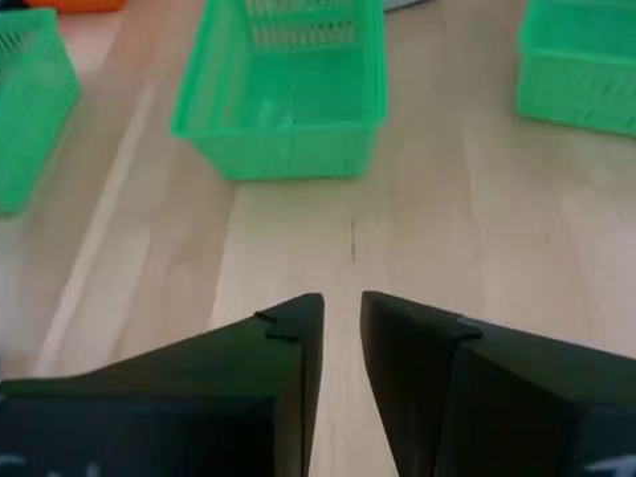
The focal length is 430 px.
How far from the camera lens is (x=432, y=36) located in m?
0.34

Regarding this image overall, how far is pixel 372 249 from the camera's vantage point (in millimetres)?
244

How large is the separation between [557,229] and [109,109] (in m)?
0.33

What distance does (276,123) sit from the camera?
303 mm

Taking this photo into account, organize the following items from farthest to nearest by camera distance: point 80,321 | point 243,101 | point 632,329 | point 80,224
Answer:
point 243,101, point 80,224, point 80,321, point 632,329

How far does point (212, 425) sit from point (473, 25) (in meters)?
0.37

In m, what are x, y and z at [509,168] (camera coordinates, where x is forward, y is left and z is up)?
(0.263, -0.115, 0.042)

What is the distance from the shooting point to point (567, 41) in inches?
12.37

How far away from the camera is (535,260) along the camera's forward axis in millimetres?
231

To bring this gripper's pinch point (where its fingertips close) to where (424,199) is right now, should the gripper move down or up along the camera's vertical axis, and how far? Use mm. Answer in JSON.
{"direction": "up", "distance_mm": 44}

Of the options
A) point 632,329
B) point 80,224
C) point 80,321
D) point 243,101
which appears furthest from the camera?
point 243,101

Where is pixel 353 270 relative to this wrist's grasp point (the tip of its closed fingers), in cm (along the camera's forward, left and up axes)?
(12.9, -1.3, 0.2)

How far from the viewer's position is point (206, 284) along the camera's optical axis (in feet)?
0.80

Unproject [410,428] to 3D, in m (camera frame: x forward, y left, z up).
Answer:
(0.072, -0.015, -0.032)

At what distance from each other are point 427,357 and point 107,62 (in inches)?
15.60

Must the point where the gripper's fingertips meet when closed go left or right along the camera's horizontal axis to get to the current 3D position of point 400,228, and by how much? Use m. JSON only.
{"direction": "right", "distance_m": 0.041}

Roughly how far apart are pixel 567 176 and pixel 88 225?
299 millimetres

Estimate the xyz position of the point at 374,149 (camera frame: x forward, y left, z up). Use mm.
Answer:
(283, -36, 58)

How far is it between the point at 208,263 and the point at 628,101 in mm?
251

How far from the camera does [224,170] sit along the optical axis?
0.867ft

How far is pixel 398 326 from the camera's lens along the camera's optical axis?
0.08 metres

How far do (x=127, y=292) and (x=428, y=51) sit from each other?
0.894 ft

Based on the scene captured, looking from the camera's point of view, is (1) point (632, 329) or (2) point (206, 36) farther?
(2) point (206, 36)

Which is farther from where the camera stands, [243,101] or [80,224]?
[243,101]

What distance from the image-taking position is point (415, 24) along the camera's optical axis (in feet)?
1.13

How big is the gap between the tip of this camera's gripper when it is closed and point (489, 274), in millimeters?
147

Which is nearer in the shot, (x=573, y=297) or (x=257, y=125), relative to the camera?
(x=573, y=297)
